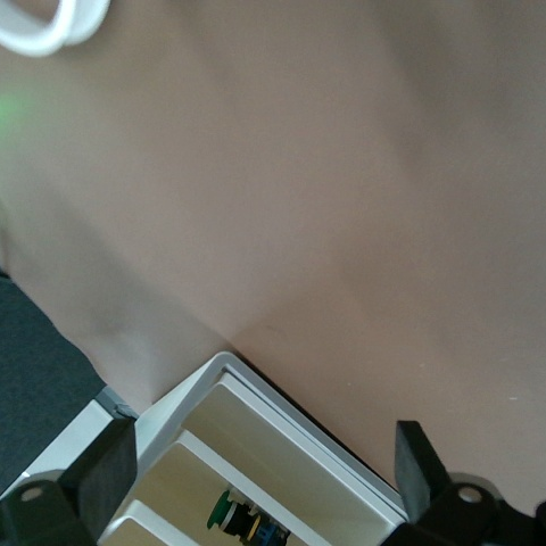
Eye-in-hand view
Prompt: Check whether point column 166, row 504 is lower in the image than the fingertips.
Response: yes

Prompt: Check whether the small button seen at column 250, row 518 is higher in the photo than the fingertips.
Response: no

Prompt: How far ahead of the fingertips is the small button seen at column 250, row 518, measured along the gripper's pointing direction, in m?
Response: 0.257 m

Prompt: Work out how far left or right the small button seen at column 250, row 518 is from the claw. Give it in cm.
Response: 3.3 cm left

